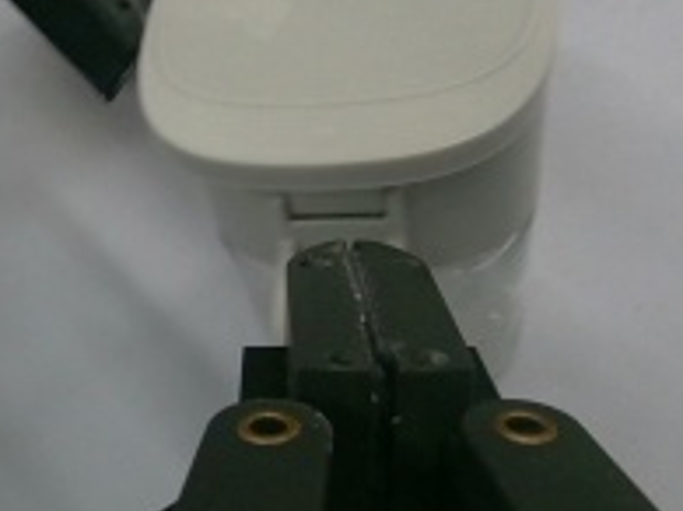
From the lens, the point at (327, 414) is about 79 millimetres away.
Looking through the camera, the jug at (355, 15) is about 138 millimetres away.
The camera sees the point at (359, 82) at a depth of 130 millimetres.
